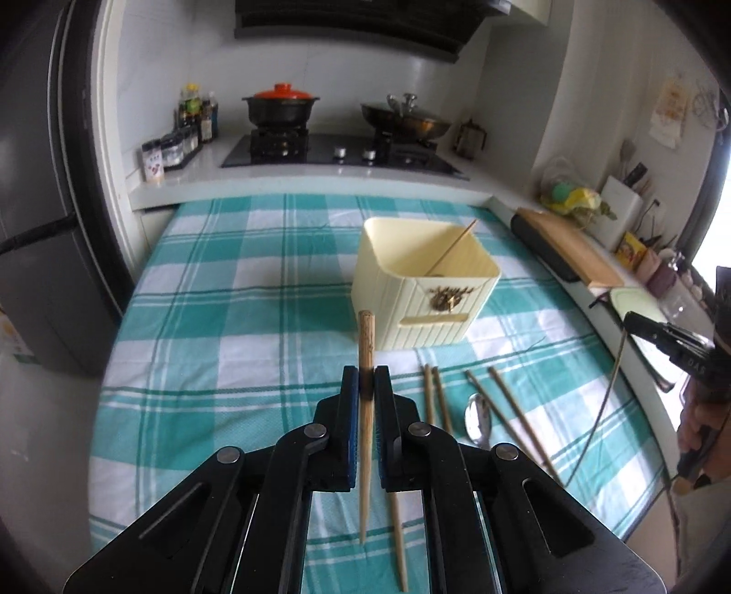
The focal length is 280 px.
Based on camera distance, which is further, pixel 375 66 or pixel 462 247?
pixel 375 66

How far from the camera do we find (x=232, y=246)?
0.48m

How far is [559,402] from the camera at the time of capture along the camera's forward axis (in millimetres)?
338

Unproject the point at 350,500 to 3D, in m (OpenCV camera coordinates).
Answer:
(-0.013, 0.194, 0.228)

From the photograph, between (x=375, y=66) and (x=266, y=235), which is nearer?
(x=266, y=235)

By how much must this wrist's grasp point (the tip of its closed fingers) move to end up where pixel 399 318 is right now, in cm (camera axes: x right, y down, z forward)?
(4.3, -1.6, 19.7)

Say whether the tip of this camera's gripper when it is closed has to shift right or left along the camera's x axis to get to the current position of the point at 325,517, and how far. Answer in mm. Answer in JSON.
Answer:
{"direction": "left", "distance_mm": 36}

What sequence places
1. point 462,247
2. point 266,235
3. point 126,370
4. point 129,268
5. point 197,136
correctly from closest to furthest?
point 126,370 < point 462,247 < point 266,235 < point 129,268 < point 197,136

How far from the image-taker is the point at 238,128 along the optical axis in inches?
36.47

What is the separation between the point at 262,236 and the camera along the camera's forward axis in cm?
51.9

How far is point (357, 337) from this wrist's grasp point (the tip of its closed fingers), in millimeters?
250

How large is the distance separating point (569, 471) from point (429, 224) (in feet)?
1.36

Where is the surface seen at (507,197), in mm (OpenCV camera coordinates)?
(464, -338, 780)

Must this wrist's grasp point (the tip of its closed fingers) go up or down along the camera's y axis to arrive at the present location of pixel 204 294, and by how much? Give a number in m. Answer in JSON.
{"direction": "up", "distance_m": 0.048}

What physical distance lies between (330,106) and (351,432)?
1239 millimetres

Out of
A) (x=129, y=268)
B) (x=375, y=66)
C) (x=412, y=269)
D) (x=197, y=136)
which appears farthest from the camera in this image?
(x=375, y=66)

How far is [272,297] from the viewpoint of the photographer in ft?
1.33

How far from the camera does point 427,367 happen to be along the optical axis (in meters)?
0.36

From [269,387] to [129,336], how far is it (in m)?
0.23

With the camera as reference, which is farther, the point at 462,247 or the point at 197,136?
the point at 197,136

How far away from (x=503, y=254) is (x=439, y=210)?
0.21 meters

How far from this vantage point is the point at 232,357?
1.057ft

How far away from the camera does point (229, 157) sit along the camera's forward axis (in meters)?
0.67

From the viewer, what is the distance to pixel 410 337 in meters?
0.36

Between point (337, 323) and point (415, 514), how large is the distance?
0.27 meters

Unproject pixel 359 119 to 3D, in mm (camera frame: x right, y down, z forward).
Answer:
(-17, -784, 1032)

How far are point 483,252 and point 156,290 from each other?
50.6cm
